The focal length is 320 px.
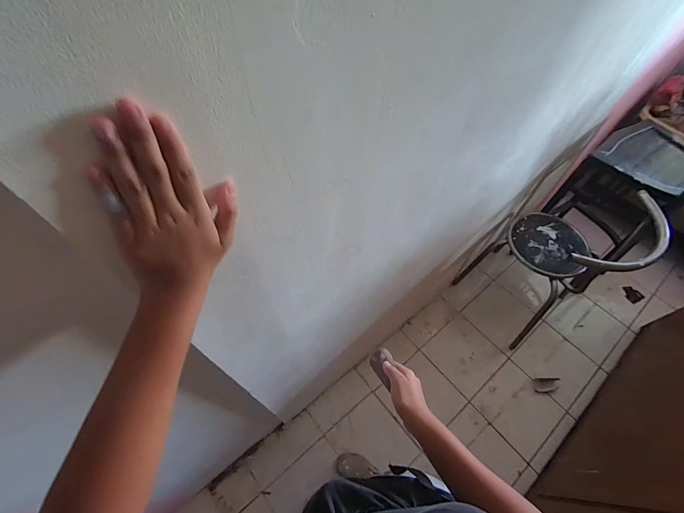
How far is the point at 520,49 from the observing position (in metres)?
0.58

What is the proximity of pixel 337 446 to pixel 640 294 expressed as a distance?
76.29 inches

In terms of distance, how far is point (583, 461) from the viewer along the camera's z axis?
119.7cm

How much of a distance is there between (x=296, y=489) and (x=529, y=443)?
104.4 centimetres

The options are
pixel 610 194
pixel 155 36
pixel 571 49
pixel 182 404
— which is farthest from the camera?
pixel 610 194

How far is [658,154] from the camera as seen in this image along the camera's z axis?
4.737 feet

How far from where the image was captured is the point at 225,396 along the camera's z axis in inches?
53.86

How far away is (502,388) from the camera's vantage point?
1.58m

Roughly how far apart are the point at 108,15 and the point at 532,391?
75.55 inches

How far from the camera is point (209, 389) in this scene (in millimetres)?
1317

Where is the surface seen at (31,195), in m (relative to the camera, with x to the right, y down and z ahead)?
(-0.201, -0.039, 0.210)

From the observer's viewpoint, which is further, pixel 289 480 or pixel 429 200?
pixel 289 480

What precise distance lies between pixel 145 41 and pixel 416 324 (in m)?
1.64

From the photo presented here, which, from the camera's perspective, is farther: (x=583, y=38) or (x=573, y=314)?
(x=573, y=314)

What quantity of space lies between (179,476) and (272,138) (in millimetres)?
1454

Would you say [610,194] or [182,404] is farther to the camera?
[610,194]

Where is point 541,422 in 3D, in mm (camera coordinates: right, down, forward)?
(926, 773, 1503)

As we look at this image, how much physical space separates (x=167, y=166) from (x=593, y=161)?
67.61 inches

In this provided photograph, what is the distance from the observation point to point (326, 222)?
0.62 m

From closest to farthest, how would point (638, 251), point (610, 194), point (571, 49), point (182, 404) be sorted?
point (571, 49), point (182, 404), point (610, 194), point (638, 251)

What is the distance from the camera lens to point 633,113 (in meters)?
1.89

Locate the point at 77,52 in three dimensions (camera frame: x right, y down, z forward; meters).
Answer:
(-0.146, -0.113, 0.179)

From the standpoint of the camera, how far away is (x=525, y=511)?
414 mm
